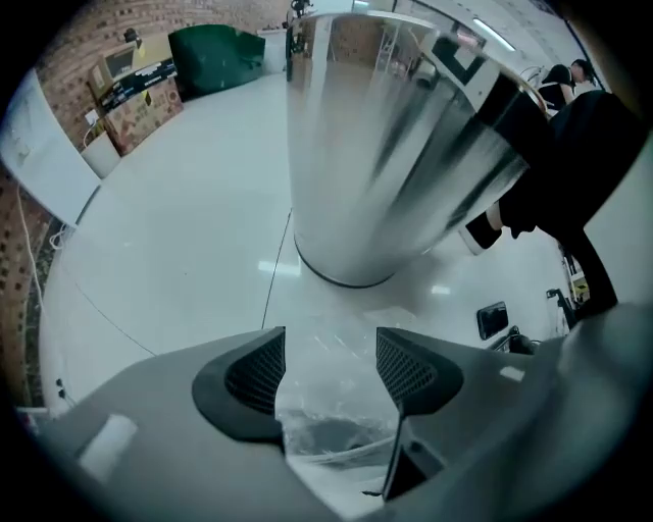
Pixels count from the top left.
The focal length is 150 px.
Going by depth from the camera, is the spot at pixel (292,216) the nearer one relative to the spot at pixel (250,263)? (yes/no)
no
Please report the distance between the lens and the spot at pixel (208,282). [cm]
24.9
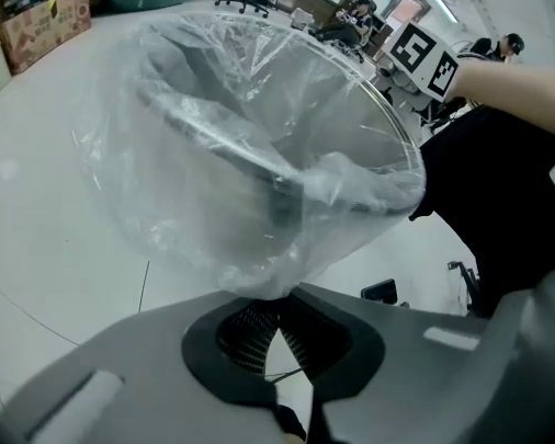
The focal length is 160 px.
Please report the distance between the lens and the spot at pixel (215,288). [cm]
29.1
